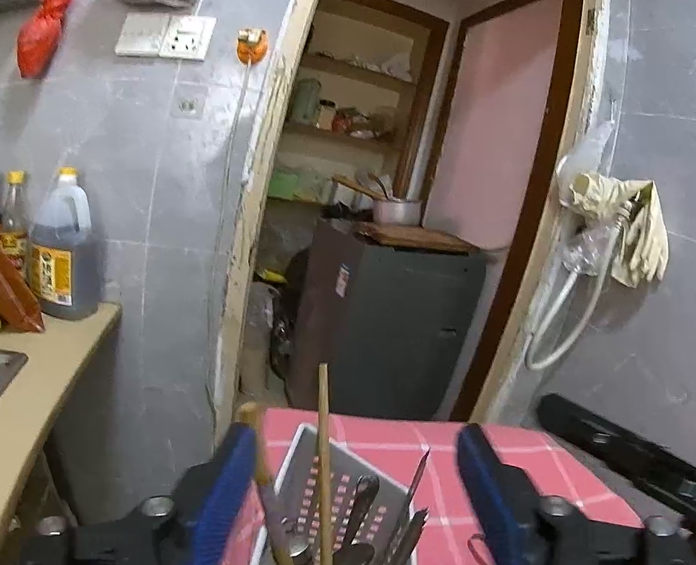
**Question:** Where along the depth axis is the surface at (615, 327), counting from the camera? No need to be exact. Answer in a sentence.
**Answer:** The distance from the camera to the surface at (615, 327) is 78 cm.

**Question:** Where along the depth axis is the spoon at (363, 497), counting from the camera? No need to be exact. Answer in a sentence.
**Answer:** The distance from the camera to the spoon at (363, 497) is 20 cm.

**Question:** Where along the depth axis is the pink checked bench at (540, 459), counting from the camera? No need to be exact. Answer in a sentence.
**Answer:** The distance from the camera to the pink checked bench at (540, 459) is 45 cm.

**Question:** Where along the depth axis is the dark cabinet at (395, 320), counting from the camera? No need to be exact. Answer in a sentence.
**Answer:** The distance from the camera to the dark cabinet at (395, 320) is 125 cm.

